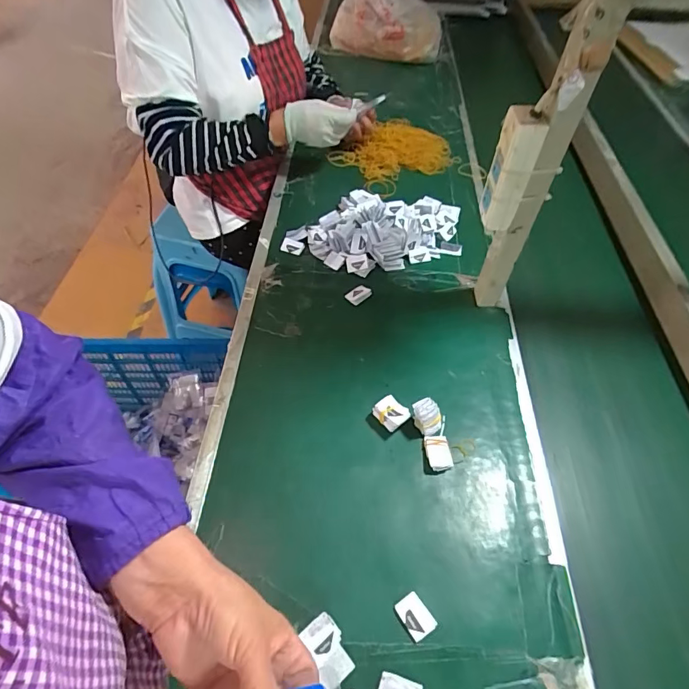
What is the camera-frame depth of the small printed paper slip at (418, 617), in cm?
43.6
